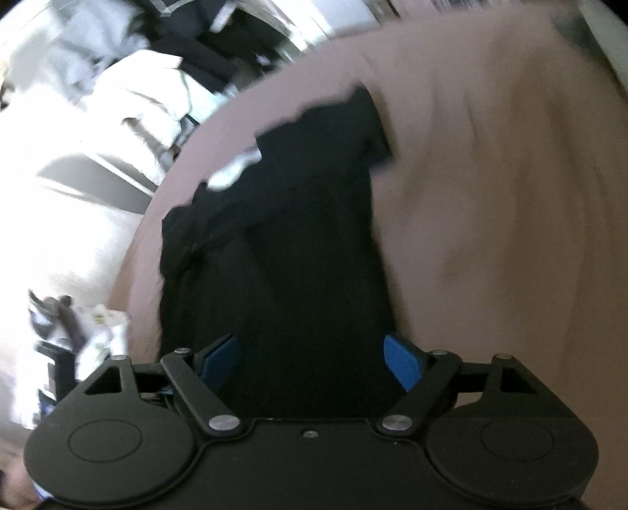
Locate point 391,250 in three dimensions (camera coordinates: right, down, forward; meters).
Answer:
(0.072, -0.021, 0.252)

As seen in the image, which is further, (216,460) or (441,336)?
(441,336)

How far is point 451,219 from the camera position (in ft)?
0.745

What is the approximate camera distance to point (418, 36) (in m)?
0.395

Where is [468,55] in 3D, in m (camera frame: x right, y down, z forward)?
(0.235, -0.324, 0.295)

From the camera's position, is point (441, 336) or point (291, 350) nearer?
point (441, 336)

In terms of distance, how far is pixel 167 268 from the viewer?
1.598 feet

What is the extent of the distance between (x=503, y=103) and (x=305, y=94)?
0.393 m

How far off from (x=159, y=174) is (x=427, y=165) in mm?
1171

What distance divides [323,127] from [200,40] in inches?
51.68

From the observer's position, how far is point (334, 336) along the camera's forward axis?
24.8 cm

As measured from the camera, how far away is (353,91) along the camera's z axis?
0.399m

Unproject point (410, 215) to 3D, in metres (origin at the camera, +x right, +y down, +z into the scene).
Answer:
(0.092, -0.054, 0.255)

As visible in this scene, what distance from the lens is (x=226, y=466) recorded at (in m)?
0.045

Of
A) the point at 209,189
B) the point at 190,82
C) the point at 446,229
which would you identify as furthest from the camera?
the point at 190,82

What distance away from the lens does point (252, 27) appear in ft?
4.393

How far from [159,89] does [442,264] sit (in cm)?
133.2

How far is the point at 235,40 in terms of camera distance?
125.3cm

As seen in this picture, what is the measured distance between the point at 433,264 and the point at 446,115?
0.634 feet

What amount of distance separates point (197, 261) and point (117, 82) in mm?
1120

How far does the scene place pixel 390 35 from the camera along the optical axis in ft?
1.492

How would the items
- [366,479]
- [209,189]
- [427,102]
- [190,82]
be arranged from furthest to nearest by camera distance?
[190,82]
[209,189]
[427,102]
[366,479]

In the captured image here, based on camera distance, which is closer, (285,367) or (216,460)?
(216,460)
